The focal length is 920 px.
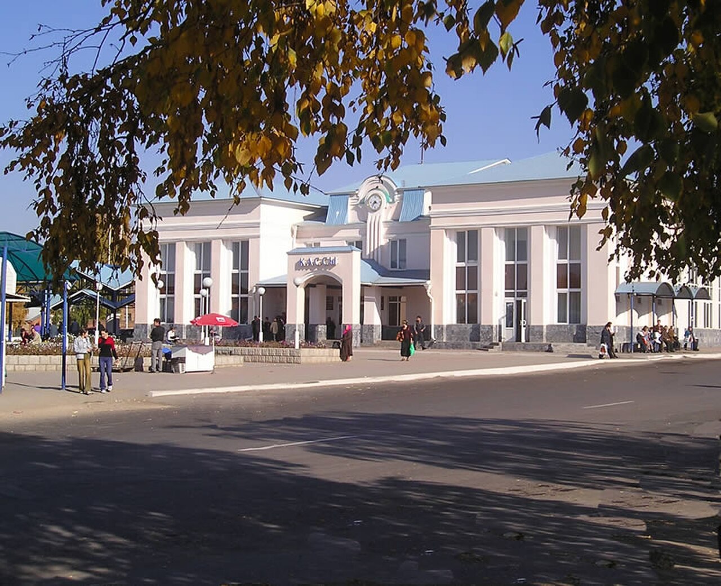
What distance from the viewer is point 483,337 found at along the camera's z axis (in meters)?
51.9

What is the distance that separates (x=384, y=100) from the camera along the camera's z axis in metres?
6.81

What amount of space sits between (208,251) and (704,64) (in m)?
55.8

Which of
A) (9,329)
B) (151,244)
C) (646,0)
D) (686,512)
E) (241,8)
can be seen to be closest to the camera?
(646,0)

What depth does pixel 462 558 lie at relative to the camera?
7094 millimetres

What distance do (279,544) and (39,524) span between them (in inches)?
86.1

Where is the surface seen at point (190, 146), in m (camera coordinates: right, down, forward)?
(-1.15, -0.99, 6.24)

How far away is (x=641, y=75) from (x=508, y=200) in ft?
160

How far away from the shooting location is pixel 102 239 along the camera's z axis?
7.01 meters

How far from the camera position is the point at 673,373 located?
31.6 m

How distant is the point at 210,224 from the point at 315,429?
154ft

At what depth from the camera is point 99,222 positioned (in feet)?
22.7

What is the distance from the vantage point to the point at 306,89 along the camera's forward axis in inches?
243

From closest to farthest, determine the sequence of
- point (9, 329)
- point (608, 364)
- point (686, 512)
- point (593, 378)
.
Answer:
1. point (686, 512)
2. point (593, 378)
3. point (608, 364)
4. point (9, 329)

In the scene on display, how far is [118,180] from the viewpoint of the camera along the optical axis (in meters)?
6.96

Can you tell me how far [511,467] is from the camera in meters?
11.6

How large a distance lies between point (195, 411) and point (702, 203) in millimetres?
12556

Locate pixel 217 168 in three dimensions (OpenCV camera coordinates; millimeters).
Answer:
(-997, -867, 6441)

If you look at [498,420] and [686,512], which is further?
[498,420]

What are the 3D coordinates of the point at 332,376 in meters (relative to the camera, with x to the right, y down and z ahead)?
(-0.87, 2.62, 28.94)

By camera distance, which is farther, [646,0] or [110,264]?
[110,264]

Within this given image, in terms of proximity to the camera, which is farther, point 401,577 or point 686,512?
point 686,512

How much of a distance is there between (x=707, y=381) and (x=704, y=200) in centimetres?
2075
